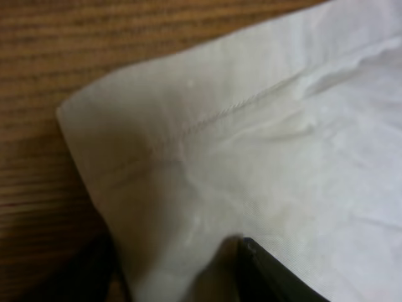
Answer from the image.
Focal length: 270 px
| depth of the spot at (243, 147) | 9.8 centimeters. |
| depth of the shorts @ (243, 143) | 9.9 centimeters. |
| depth of the spot at (23, 214) | 8.7 centimeters. |
| depth of the spot at (78, 158) | 9.2 centimeters. |
| depth of the spot at (128, 232) | 8.8 centimeters. |
| depth of the spot at (208, 226) | 9.1 centimeters. |
